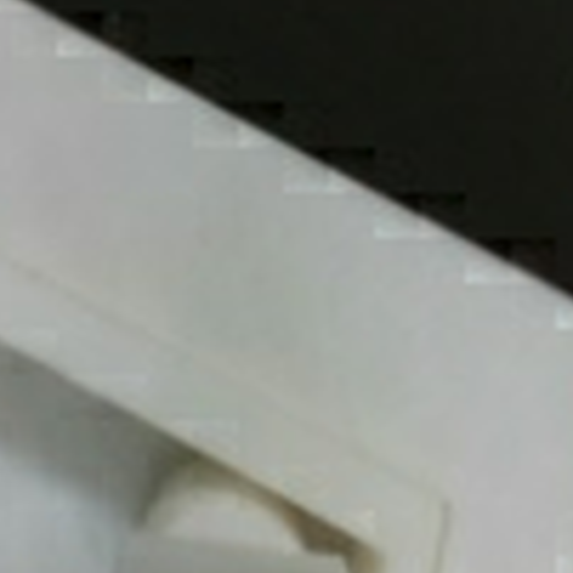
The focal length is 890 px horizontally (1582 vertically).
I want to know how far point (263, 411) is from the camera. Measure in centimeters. 12.5 centimeters.
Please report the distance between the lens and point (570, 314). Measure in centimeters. 12.7 centimeters.
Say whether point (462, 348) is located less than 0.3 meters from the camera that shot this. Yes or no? Yes.
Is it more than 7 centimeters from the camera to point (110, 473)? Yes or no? Yes.
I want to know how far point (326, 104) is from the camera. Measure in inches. 6.0 inches.
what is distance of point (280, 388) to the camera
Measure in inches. 4.9 inches.
